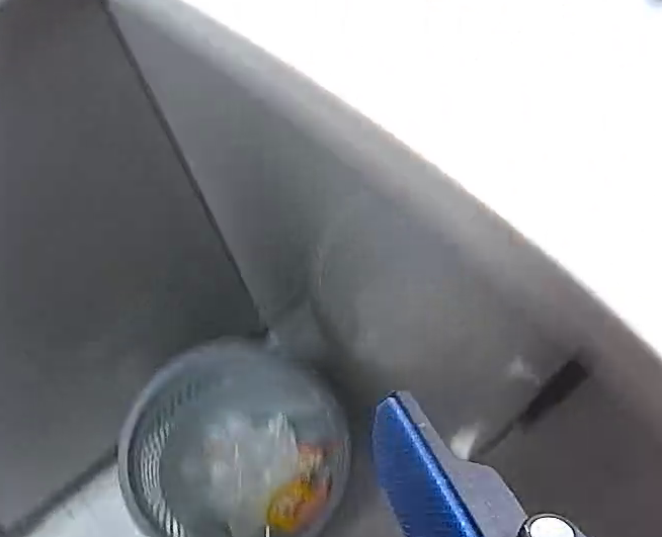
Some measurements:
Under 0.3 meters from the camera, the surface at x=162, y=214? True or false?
false

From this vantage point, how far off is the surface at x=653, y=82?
0.175 meters

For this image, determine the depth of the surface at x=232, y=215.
0.535 meters

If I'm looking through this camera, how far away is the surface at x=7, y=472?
0.666 meters

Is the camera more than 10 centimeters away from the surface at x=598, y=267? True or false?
true

